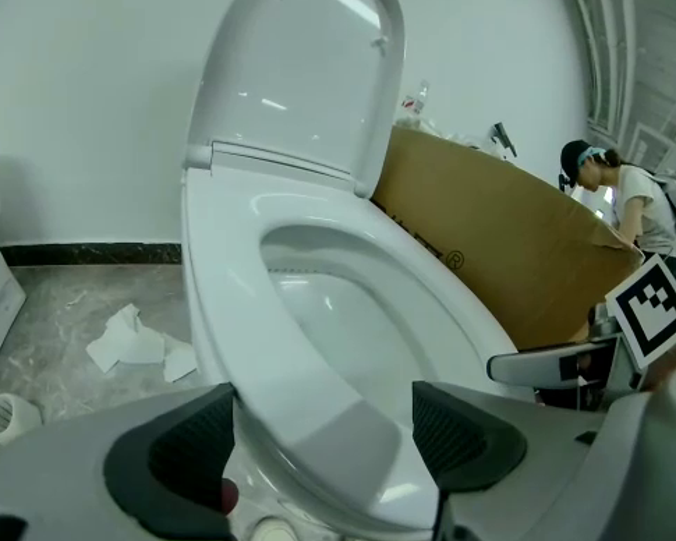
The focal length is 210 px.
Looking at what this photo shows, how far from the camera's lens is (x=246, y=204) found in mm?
239

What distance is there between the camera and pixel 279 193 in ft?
1.01

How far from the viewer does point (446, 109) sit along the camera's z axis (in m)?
0.76

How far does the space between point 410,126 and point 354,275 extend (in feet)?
1.46

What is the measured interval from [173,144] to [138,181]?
158mm

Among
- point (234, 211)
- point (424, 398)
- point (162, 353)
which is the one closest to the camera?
point (424, 398)

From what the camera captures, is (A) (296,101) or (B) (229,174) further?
(A) (296,101)

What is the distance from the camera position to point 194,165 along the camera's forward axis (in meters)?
0.26

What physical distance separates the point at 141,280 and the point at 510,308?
3.200ft

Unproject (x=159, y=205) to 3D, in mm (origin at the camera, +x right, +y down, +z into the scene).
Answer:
(-563, -215, 536)

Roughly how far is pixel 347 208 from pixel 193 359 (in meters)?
0.51

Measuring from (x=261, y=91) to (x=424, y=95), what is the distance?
0.56m

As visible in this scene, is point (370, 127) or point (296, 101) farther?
point (370, 127)

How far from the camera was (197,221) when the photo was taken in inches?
6.59

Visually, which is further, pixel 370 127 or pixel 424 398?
pixel 370 127

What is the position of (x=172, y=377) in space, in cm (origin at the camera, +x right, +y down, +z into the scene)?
(-40.3, 25.7, 39.4)

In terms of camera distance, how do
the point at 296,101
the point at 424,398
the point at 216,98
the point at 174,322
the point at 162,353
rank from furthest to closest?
1. the point at 174,322
2. the point at 162,353
3. the point at 296,101
4. the point at 216,98
5. the point at 424,398

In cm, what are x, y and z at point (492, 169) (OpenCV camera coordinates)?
(26.1, -17.2, 29.9)

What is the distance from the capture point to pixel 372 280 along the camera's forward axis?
15.54 inches

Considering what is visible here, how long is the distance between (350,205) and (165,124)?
1.860 ft

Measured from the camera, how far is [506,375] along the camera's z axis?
0.15 metres

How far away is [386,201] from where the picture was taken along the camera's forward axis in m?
0.48

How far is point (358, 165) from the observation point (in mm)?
466
